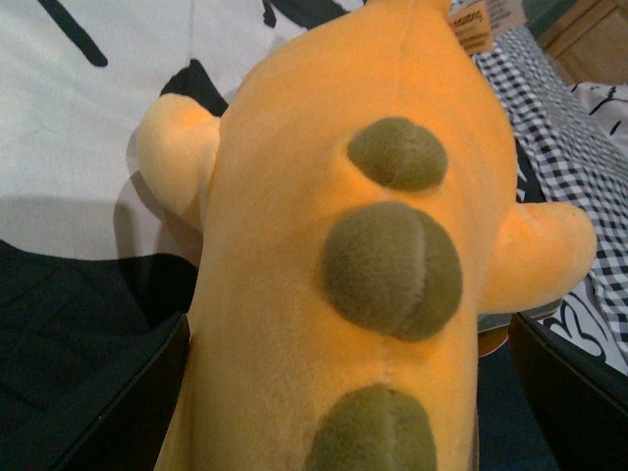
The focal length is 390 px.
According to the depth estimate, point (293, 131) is 98 millimetres from the camera.
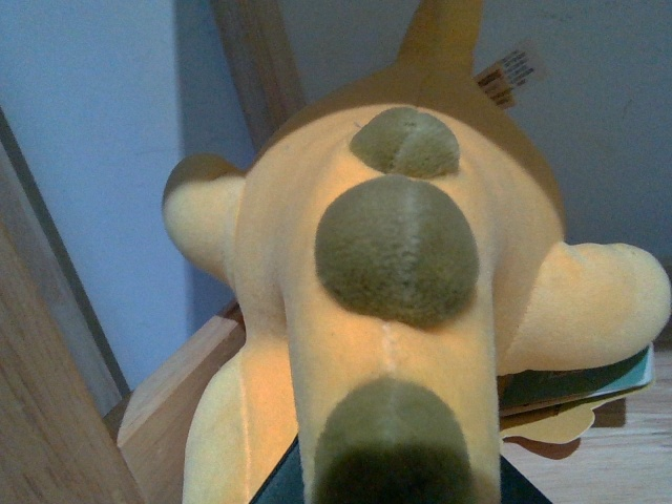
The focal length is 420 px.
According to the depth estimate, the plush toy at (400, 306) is 57 millimetres from the camera.
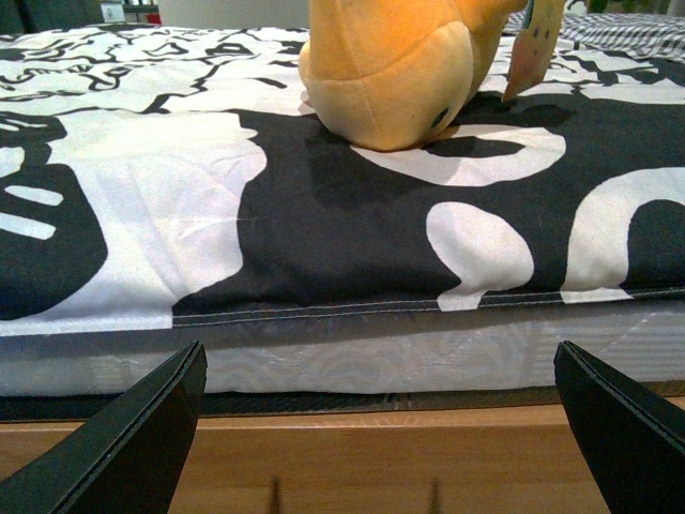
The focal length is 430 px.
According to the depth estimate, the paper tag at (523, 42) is 288 millimetres from the camera.
